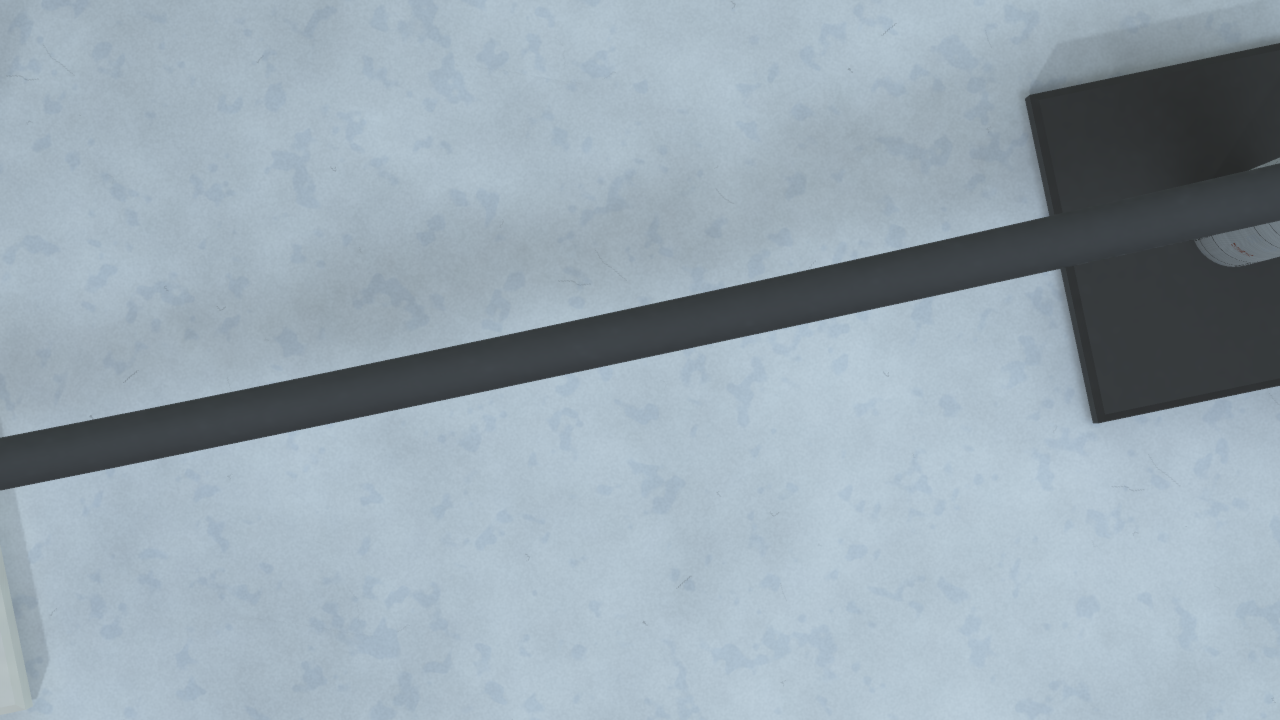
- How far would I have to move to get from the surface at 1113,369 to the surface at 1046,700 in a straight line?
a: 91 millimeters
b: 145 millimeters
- a
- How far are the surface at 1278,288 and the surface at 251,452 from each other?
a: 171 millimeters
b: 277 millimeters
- b
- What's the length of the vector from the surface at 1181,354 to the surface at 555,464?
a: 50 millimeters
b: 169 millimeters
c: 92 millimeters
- b
